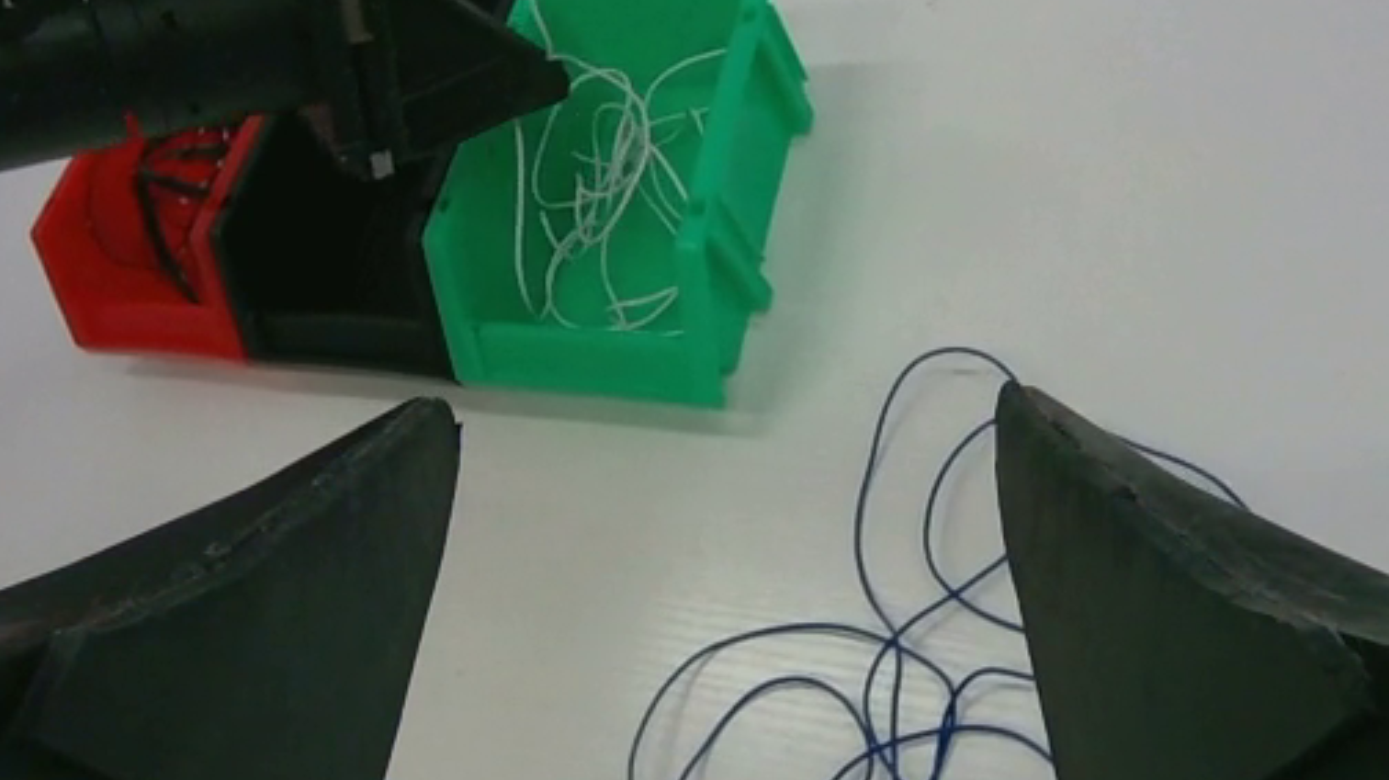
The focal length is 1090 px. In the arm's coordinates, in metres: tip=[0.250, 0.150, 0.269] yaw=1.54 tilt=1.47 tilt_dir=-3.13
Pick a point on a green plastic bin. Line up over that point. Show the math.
Green plastic bin: at (635, 20)
Spot straight below the gripper: (1025, 747)
Error right in the image ~ -0.119 m
Error up in the image ~ 0.296 m
Image right, in the arm's axes = (cos(yaw), sin(yaw)) = (cos(1.54), sin(1.54)) = (0.031, 1.000)
Image up, in the arm's axes = (-sin(yaw), cos(yaw)) = (-1.000, 0.031)
Move = error right * image right + error up * image up = -0.119 * (0.031, 1.000) + 0.296 * (-1.000, 0.031) = (-0.300, -0.110) m
New position = tip + move = (0.250, 0.150) + (-0.300, -0.110) = (-0.050, 0.040) m
Length of the move = sqrt((-0.300)**2 + (-0.110)**2) = 0.320 m
Lined up already (within 0.02 m)? 0.320 >= 0.02, so no
